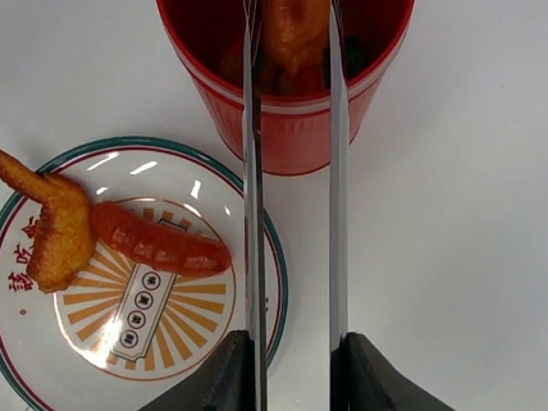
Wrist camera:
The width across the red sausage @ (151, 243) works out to 2.8 cm.
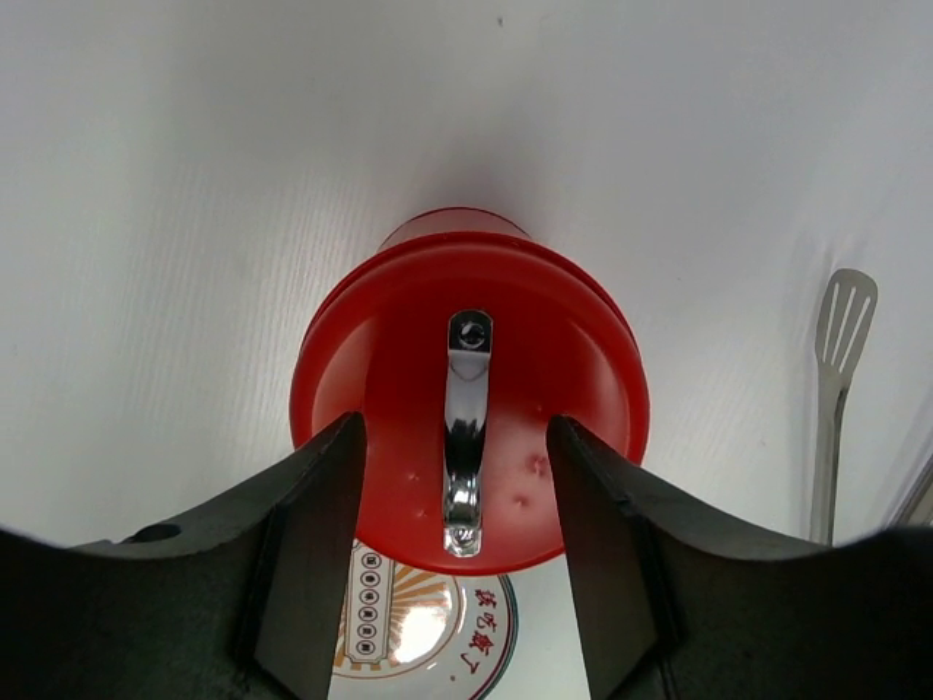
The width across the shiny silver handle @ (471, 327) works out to 1.0 cm.
